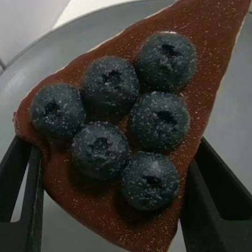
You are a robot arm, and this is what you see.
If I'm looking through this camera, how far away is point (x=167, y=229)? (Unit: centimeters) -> 9.8 cm from the camera.
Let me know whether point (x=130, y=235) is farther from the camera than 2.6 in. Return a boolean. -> true
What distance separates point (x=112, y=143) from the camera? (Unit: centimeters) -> Maybe 9.0 cm.
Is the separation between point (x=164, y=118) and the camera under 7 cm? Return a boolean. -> false
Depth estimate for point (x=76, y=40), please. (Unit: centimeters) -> The camera is 28.4 cm from point (x=76, y=40).
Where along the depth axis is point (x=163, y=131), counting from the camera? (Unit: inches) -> Looks like 3.6 in.
